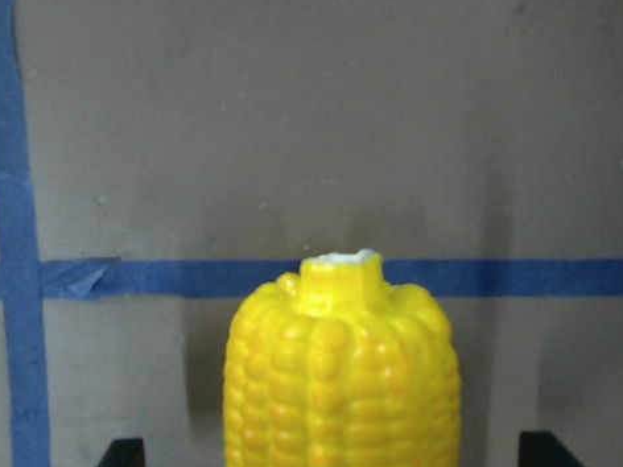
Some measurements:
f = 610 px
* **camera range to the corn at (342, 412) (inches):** 5
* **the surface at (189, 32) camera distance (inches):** 6
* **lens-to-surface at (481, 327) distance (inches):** 6
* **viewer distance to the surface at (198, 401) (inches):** 6
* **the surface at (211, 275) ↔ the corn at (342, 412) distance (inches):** 2
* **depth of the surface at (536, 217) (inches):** 6
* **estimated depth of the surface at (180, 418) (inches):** 6
